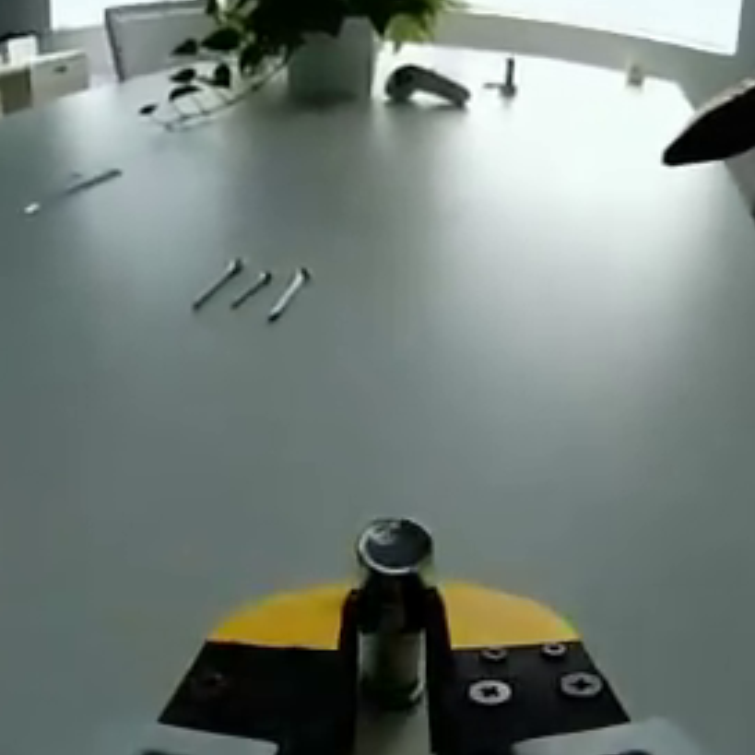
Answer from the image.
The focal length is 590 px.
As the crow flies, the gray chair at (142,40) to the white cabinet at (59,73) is 163 cm.
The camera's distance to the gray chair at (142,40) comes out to 142 cm.
